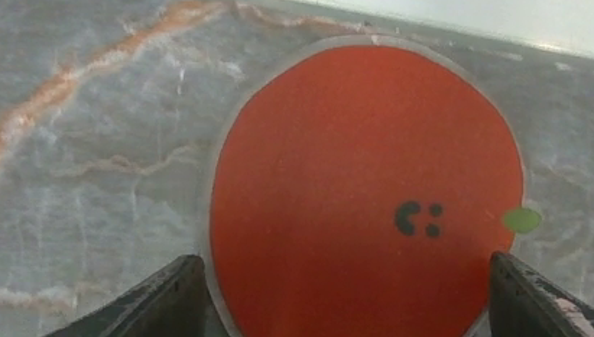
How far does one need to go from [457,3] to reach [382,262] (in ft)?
0.274

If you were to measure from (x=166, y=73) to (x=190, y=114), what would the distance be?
1.3 centimetres

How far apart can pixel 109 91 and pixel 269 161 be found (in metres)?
0.046

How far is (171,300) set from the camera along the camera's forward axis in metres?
0.121

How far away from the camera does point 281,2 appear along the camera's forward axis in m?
0.187

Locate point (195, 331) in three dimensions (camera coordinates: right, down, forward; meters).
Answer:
(-0.022, 0.036, 0.139)

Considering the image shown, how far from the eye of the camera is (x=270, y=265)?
5.98 inches

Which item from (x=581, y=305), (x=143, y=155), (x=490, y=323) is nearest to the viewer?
(x=581, y=305)

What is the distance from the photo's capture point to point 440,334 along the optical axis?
0.148 m

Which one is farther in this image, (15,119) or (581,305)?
(15,119)

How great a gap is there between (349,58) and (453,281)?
2.43 inches

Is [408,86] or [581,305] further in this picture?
[408,86]

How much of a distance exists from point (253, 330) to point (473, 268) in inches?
2.18

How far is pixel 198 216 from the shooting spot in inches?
6.23

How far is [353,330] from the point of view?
149mm

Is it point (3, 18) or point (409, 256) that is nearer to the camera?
point (409, 256)

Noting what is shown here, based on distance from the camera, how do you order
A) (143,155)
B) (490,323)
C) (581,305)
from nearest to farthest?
(581,305) → (490,323) → (143,155)

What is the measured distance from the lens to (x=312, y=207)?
6.04 inches

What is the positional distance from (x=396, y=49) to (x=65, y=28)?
0.086m

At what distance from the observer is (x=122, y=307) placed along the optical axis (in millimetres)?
111

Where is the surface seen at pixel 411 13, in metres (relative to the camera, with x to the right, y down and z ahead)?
(0.034, -0.046, 0.184)

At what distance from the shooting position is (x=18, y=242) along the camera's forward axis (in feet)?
0.525

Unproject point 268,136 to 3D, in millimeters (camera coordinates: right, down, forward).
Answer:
(-7, -8, 158)
